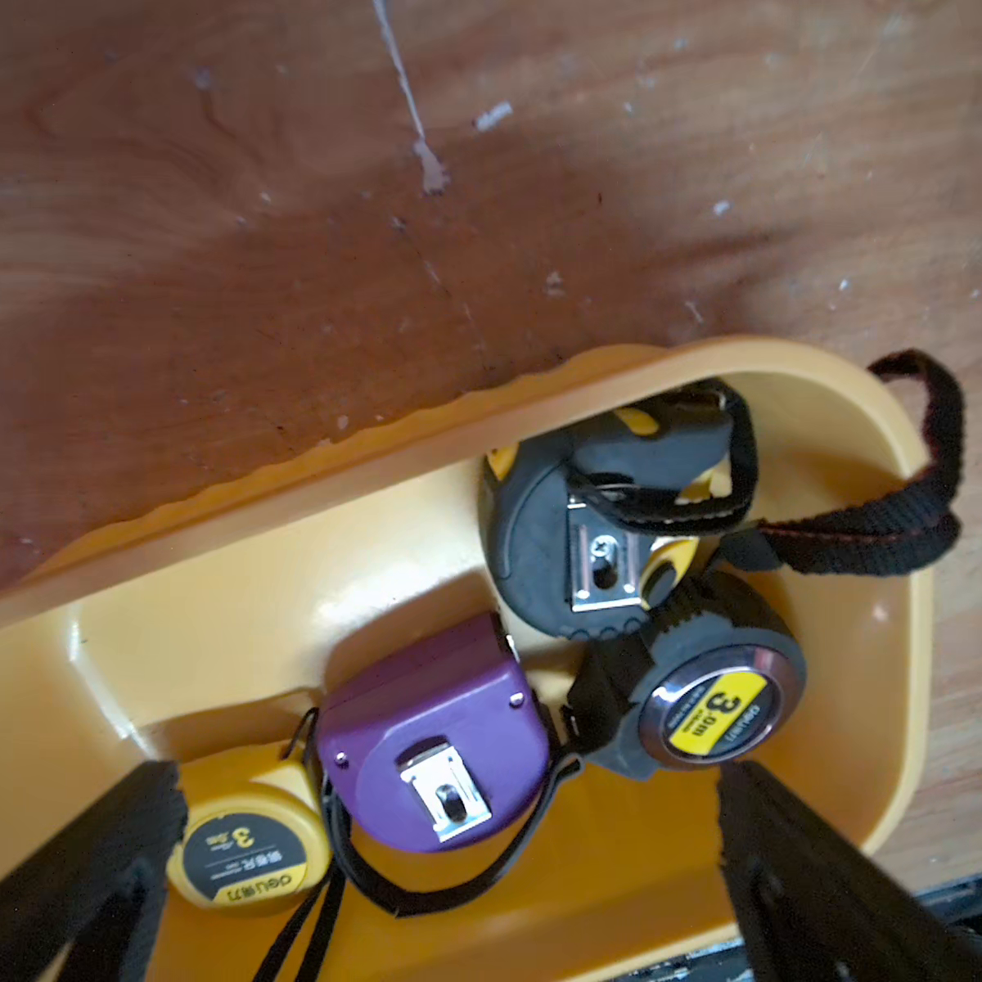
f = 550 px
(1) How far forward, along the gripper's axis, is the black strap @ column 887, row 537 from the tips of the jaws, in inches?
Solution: Approximately 1.5 in.
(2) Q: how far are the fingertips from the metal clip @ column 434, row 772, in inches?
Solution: 3.3 in.
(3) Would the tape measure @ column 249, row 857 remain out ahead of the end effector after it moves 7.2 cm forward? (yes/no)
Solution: No.
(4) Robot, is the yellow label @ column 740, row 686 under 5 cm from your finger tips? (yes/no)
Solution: No.
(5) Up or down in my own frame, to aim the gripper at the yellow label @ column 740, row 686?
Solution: Move the gripper down.
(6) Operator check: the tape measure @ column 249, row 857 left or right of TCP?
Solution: That's left.
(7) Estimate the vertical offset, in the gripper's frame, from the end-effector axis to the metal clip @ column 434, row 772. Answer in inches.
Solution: Shift 2.6 in down.
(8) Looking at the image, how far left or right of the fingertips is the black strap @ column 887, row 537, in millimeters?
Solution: 97 mm right, approximately.
